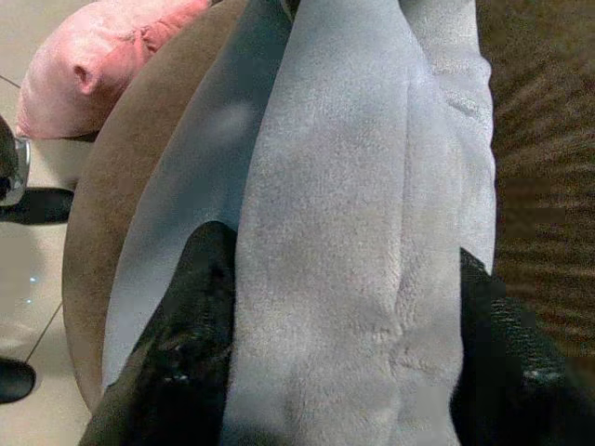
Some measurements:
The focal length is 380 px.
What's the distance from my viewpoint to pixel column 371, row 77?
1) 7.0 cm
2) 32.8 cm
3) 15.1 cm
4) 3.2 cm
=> 1
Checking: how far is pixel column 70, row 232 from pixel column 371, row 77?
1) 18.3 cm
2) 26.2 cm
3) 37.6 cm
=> 3
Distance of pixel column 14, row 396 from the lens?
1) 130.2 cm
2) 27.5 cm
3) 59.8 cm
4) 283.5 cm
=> 3
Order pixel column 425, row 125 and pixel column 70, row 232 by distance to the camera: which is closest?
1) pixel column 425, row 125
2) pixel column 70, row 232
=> 1
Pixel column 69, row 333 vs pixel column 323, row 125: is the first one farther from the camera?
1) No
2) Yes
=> 2
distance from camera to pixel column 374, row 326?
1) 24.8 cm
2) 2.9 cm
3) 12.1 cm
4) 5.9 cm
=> 4
